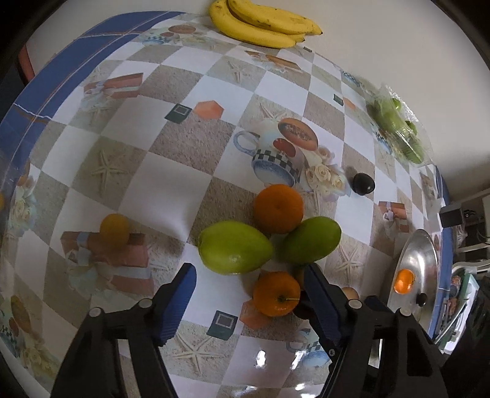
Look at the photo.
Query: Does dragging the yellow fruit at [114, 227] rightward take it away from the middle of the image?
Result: no
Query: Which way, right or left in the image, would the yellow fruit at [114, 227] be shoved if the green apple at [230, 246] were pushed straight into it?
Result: left
